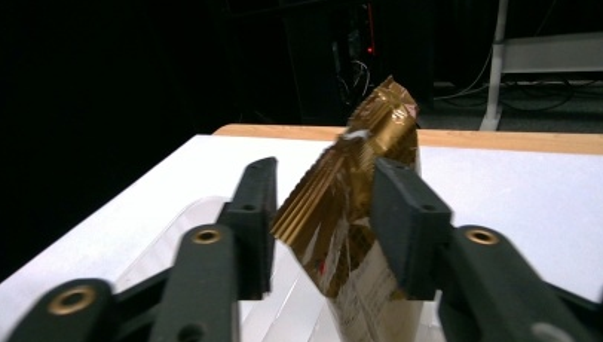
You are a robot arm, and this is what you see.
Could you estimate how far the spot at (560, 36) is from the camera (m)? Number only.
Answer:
1.30
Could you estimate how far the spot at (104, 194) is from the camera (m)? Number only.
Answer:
1.05
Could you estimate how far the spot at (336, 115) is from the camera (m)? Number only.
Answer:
1.63
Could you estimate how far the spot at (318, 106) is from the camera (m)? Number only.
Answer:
1.57
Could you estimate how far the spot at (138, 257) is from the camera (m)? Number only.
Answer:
0.24
